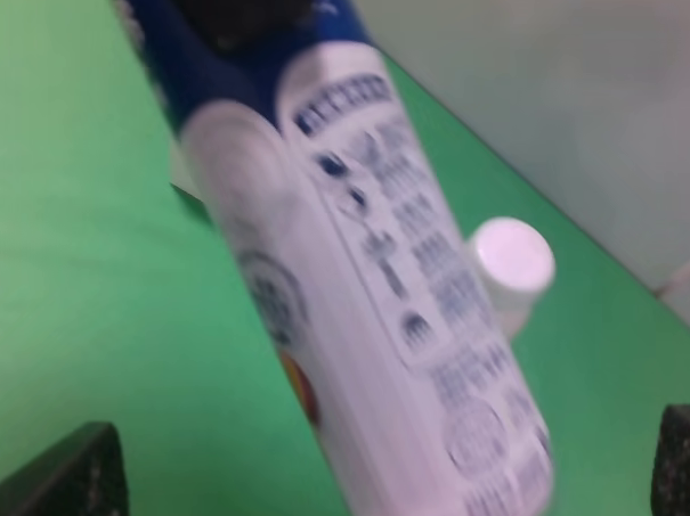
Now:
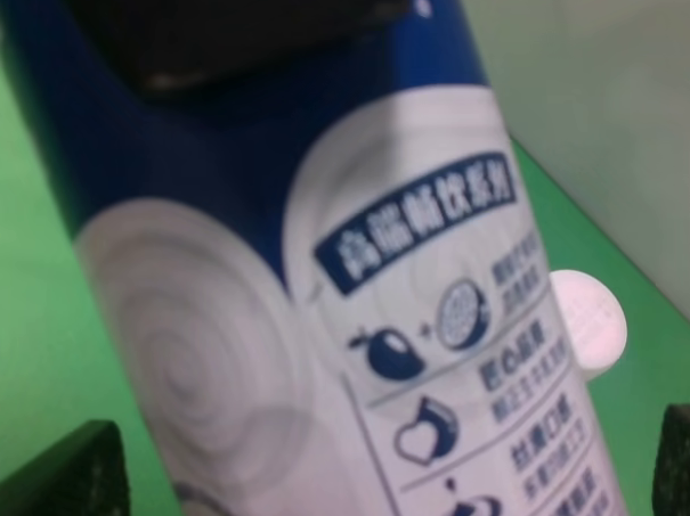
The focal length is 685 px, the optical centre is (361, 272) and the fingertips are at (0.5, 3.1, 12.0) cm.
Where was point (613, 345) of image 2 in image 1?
[539, 275]
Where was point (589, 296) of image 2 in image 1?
[521, 238]
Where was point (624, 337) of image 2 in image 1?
[551, 271]
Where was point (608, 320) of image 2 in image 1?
[537, 255]
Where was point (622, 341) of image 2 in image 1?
[548, 273]
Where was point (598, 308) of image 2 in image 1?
[528, 245]
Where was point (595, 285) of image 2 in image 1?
[527, 229]
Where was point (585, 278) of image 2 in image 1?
[518, 223]
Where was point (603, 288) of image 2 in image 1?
[535, 233]
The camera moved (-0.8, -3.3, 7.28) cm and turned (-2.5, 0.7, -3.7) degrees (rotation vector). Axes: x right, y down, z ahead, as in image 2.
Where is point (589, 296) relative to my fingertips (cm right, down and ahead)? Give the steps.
Match in image 1: (521, 238)
Lens distortion: small
Without the rotation = (521, 238) rotated by (2.5, -0.7, 3.7) degrees = (515, 218)
Disparity in y = 218 - 296 = -78 px
Pixels from centre = 218 - 272 = -54 px
Depth = (focal length * move down - pixels from centre * move ahead) / disparity = (685 * (-3.3) - (-54) * 7.28) / (-78) = (-2260.5 - (-393.12)) / (-78) = -1867.38 / (-78) = 23.9 cm
Right of the camera = (x - centre x) * depth / focal length = (589 - 361) * 23.9 / 685 = 8.0 cm
Down from the camera = (y - centre y) * depth / focal length = (296 - 272) * 23.9 / 685 = 0.8 cm
From the fingertips = (right, down, depth) - fingertips = (8.0, 0.8, 23.9) - (0.5, 3.1, 12.0) = (7.5, -2.3, 11.9) cm
Between the fingers? no
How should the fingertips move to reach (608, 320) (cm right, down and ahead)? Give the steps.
Match in image 1: (537, 255)
Lens distortion: small
Without the rotation = (537, 255) rotated by (2.5, -0.7, 3.7) degrees = (530, 236)
Disparity in y = 236 - 320 = -84 px
Pixels from centre = 236 - 272 = -36 px
Depth = (focal length * move down - pixels from centre * move ahead) / disparity = (685 * (-3.3) - (-36) * 7.28) / (-84) = (-2260.5 - (-262.08)) / (-84) = -1998.42 / (-84) = 23.8 cm
Right of the camera = (x - centre x) * depth / focal length = (608 - 361) * 23.8 / 685 = 8.6 cm
Down from the camera = (y - centre y) * depth / focal length = (320 - 272) * 23.8 / 685 = 1.7 cm
From the fingertips = (right, down, depth) - fingertips = (8.6, 1.7, 23.8) - (0.5, 3.1, 12.0) = (8.1, -1.4, 11.8) cm
Between the fingers? no
